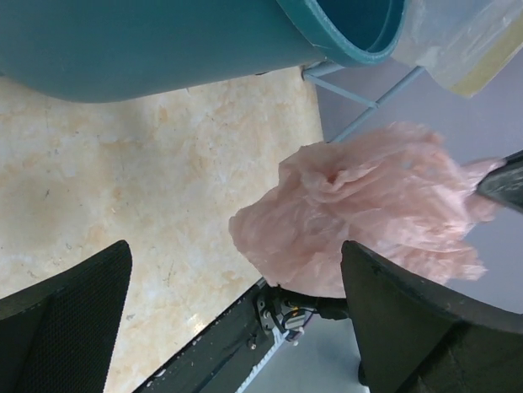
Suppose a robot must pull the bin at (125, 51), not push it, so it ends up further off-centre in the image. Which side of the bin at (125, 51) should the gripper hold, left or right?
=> left
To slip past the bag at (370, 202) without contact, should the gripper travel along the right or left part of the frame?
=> left
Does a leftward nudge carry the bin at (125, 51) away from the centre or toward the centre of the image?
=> away from the centre
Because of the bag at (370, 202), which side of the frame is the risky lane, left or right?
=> right
